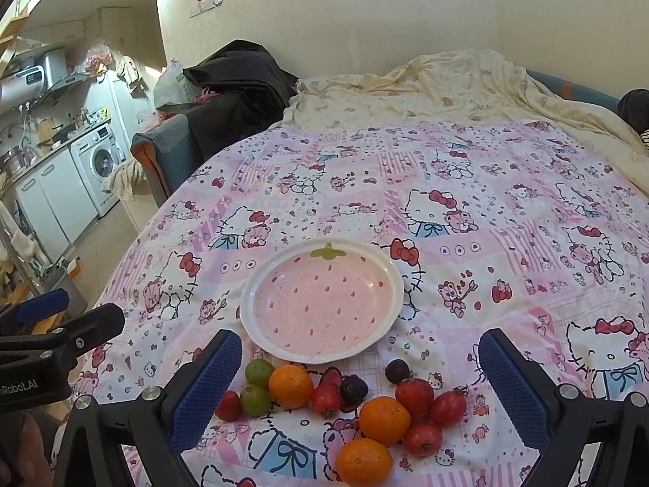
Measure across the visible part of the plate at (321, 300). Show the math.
True size ≈ 19.6 cm
Edge pixels: (242, 321), (401, 279)
Apparent size = √((401 - 242)² + (321 - 279)²) = 164 px
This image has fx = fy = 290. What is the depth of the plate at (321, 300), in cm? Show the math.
Distance from the camera = focal length × true size / apparent size = 290 × 19.6 / 164 = 34.7 cm
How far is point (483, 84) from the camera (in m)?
1.155
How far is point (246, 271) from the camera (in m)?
0.382
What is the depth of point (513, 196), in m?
0.468
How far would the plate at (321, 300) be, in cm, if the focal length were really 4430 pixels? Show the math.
Distance from the camera = focal length × true size / apparent size = 4430 × 19.6 / 164 = 529.4 cm
